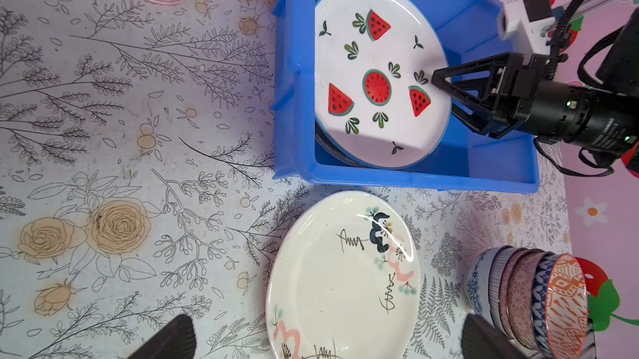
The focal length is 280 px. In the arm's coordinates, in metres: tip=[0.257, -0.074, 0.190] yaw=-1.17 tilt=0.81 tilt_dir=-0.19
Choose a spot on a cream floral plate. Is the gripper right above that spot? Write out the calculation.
Cream floral plate: pixel (343, 294)
Where the gripper would land: (223, 266)
Error right in the image: about 0.128 m
Error up in the image: about -0.037 m
Image right, in the arm's axes = (cos(yaw), sin(yaw)) = (cos(-1.17), sin(-1.17)) = (0.390, -0.921)
Image up, in the arm's axes = (-sin(yaw), cos(yaw)) = (0.921, 0.390)
Move = error right * image right + error up * image up = 0.128 * (0.390, -0.921) + (-0.037) * (0.921, 0.390) = (0.016, -0.132) m
Target = tip + move = (0.257, -0.074) + (0.016, -0.132) = (0.273, -0.206) m
Length of the move = sqrt(0.016^2 + (-0.132)^2) = 0.133 m
Lined up (within 0.02 m)? 0.133 >= 0.02, so no
